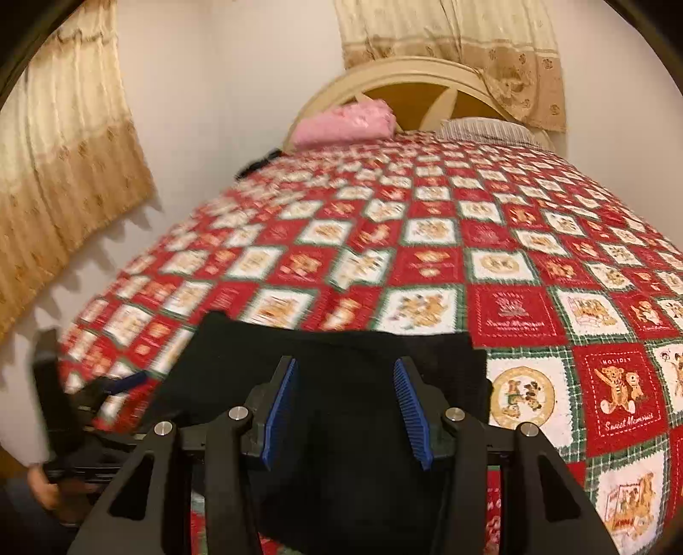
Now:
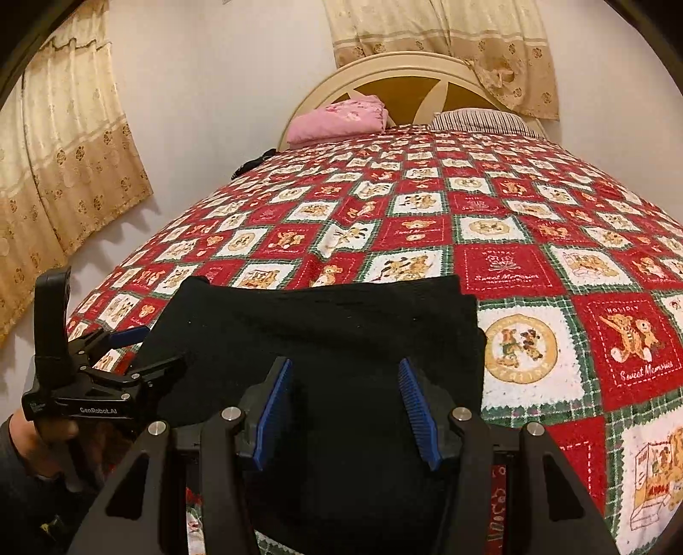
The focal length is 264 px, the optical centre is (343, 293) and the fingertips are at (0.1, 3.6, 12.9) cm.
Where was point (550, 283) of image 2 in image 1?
[554, 332]
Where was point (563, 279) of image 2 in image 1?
[566, 328]
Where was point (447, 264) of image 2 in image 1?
[460, 306]
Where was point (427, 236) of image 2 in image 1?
[441, 272]
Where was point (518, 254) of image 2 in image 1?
[527, 298]
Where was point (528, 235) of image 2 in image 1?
[537, 275]
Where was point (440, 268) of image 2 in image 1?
[454, 310]
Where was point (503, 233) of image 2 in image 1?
[513, 272]
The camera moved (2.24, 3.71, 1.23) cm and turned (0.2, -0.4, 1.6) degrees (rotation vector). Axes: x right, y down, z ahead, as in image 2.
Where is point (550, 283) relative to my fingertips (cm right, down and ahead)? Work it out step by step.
Same point in image 1: (554, 332)
Lens distortion: too large to triangulate
Estimated depth ≈ 15.2 cm
Right of the camera ≈ 15.5 cm
Down from the camera ≈ -0.8 cm
Offset = (right, down, depth) - fingertips = (15.5, -0.8, 15.2) - (0.1, 3.6, 12.9) = (15.4, -4.4, 2.3) cm
If I closed now, would that point be between the fingertips? no
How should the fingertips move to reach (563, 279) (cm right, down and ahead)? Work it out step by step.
Same point in image 1: (566, 328)
Lens distortion: too large to triangulate
Estimated depth ≈ 15.1 cm
Right of the camera ≈ 17.0 cm
Down from the camera ≈ -1.1 cm
Offset = (right, down, depth) - fingertips = (17.0, -1.1, 15.1) - (0.1, 3.6, 12.9) = (16.9, -4.7, 2.2) cm
If I closed now, would that point be between the fingertips? no
